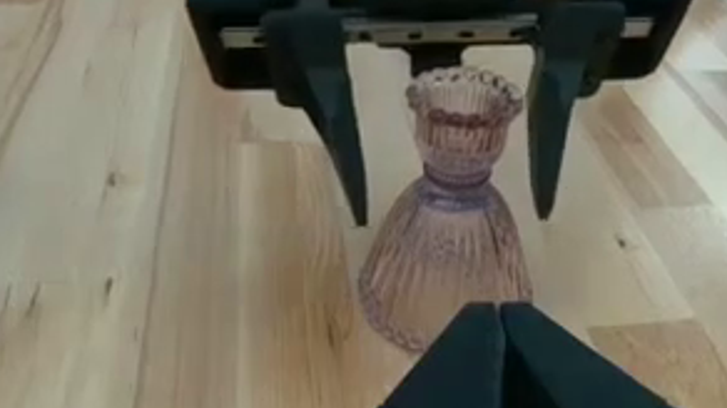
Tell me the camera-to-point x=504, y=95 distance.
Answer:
282mm
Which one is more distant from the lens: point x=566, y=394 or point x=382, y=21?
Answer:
Point x=382, y=21
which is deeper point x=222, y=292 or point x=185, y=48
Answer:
Point x=185, y=48
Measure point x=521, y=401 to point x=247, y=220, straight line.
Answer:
297mm
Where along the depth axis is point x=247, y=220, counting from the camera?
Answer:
374mm
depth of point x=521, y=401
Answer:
85mm
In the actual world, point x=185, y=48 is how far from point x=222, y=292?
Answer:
234mm
